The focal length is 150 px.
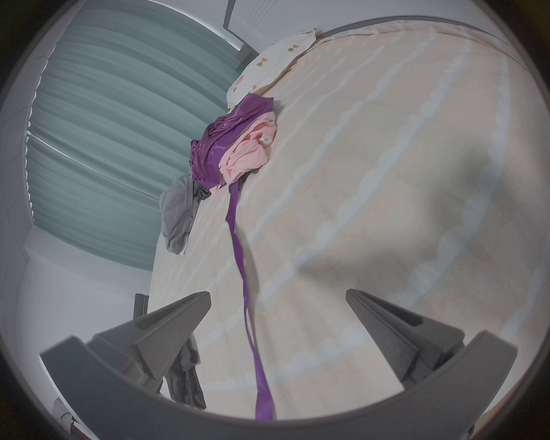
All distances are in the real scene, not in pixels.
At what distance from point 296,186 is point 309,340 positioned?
0.509ft

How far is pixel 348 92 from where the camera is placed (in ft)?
0.51

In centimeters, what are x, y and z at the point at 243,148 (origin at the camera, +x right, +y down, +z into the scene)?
(-5.1, -12.0, 22.8)

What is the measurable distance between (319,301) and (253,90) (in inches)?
23.26

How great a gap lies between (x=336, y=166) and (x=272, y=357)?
201mm

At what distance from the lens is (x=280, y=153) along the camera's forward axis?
21.6cm

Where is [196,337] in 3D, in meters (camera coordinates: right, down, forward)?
(-0.149, 0.223, 0.220)

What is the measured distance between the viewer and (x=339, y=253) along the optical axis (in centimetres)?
11.2

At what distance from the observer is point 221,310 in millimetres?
193

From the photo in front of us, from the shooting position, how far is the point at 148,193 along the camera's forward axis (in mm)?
1319

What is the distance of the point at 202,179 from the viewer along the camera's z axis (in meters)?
0.33

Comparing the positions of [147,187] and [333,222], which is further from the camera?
[147,187]

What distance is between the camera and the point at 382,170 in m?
0.10

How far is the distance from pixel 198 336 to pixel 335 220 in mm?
308

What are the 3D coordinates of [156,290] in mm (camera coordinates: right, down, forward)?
(-671, 394, 661)

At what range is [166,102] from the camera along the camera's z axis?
873 millimetres

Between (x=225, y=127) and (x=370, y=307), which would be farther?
(x=225, y=127)

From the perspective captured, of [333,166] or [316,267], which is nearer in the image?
[316,267]

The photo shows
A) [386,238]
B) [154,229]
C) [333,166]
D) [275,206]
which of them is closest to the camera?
[386,238]

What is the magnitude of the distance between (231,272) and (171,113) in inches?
59.68

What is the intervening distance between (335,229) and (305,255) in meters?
0.04

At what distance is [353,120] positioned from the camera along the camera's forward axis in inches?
5.46

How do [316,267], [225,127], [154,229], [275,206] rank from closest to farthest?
[316,267], [275,206], [225,127], [154,229]
